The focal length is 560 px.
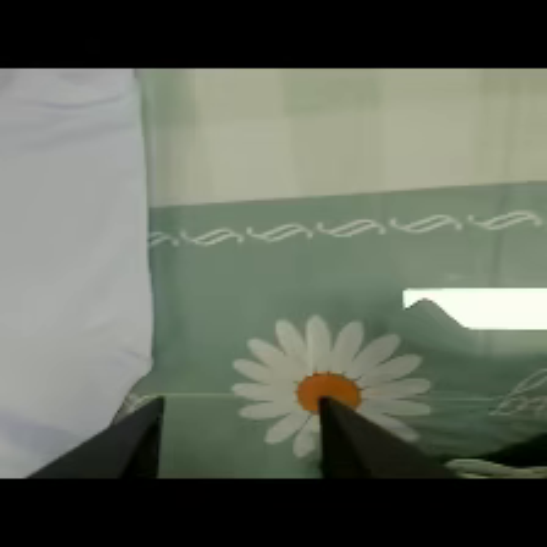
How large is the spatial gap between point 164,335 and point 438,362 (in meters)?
0.16

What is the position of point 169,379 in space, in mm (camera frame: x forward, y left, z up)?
(359, 44, -48)

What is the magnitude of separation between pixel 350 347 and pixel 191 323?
0.305 feet

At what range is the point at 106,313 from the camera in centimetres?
33.4

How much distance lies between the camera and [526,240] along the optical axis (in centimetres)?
26.9

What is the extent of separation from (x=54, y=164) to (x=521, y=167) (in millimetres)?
220

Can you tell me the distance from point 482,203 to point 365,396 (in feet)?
0.44

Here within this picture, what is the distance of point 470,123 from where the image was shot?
0.24m

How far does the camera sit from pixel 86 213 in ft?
0.97

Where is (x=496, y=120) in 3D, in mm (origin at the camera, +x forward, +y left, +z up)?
(240, -111, 79)

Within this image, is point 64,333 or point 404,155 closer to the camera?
point 404,155

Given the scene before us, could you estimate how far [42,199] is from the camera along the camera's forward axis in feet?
0.96

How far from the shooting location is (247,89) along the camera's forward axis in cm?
24.6

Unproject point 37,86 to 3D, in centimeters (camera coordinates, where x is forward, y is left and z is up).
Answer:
(25.7, 9.1, 10.0)

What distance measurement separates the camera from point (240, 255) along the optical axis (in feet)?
0.97

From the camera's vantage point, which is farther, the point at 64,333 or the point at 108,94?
the point at 64,333

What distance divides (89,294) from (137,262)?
0.04 meters

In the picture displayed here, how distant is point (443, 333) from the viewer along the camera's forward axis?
306 millimetres

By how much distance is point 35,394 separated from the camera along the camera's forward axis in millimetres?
387

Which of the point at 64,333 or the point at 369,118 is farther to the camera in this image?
the point at 64,333

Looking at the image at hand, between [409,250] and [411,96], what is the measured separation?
0.07 metres
